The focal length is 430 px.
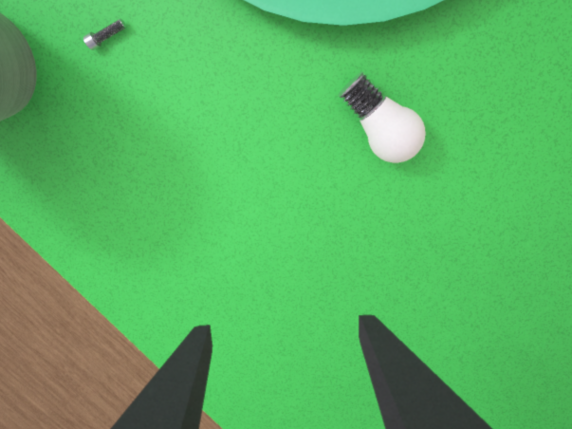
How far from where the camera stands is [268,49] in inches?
8.65

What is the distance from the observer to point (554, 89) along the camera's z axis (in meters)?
0.22

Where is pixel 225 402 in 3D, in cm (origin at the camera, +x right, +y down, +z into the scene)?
(-4.3, 13.3, 30.5)

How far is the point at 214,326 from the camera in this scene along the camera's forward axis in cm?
28.2

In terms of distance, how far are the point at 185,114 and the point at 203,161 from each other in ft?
0.09

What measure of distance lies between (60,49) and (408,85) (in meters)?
0.18

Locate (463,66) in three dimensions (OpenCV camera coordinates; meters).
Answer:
(0.090, -0.075, 0.219)

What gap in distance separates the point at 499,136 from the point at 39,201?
26.4 cm

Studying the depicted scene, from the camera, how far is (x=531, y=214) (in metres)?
0.25

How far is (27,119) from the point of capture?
0.24 metres

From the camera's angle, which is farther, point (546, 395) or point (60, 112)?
point (546, 395)

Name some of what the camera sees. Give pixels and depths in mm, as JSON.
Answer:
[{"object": "bulb", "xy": [384, 121], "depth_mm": 206}, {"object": "bolt", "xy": [103, 34], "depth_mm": 215}]

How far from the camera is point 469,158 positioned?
0.24 meters

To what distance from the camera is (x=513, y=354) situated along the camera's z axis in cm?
28.1

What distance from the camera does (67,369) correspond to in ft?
4.74

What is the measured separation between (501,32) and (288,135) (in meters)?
0.12

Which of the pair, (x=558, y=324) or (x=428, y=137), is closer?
(x=428, y=137)

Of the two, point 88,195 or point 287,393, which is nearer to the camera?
point 88,195
